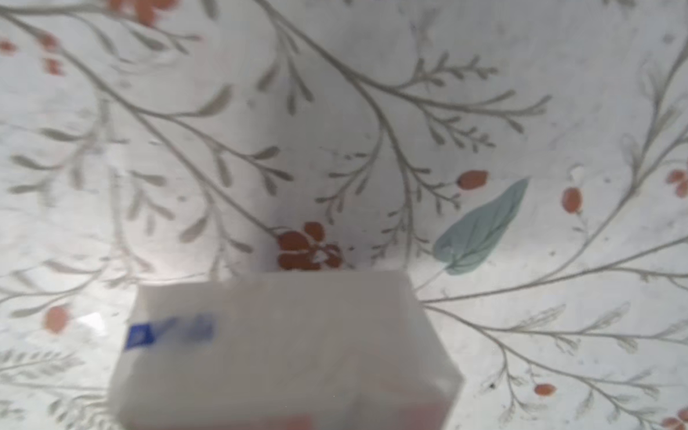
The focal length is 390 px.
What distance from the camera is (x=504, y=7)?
0.338 ft

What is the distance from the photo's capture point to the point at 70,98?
0.091 metres

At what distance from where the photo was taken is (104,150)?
3.86 inches

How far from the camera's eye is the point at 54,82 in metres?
0.089

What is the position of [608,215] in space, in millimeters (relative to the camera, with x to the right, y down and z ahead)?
(82, -1, 136)

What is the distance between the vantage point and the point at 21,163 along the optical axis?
3.74 inches

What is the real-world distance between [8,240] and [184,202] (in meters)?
0.054

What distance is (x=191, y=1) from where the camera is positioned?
0.289ft

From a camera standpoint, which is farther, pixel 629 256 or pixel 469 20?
pixel 629 256

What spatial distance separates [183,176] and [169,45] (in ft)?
0.107

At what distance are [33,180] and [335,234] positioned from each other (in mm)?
88

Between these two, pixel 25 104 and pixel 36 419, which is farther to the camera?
pixel 36 419

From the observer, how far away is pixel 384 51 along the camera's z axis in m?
0.102

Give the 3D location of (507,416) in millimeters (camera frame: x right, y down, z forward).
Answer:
(63, 74, 169)

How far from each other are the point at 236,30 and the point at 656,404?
0.679ft

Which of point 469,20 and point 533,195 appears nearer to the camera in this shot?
point 469,20

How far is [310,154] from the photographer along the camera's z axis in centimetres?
11.0
